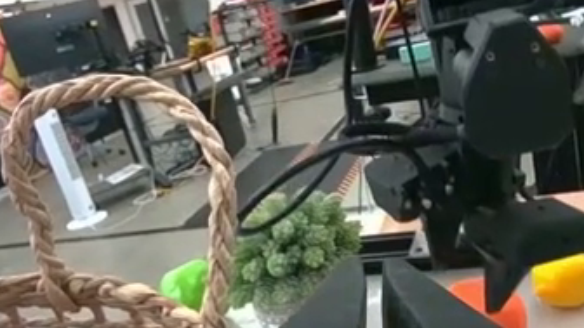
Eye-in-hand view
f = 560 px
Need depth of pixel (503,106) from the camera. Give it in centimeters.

about 29.3 cm

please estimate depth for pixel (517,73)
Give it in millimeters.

about 289 mm

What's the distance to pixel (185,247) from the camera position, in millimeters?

about 3002 mm

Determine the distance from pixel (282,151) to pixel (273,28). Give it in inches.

about 67.5 in

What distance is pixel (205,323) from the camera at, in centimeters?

about 24.0 cm

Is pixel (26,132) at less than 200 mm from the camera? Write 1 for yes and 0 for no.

0

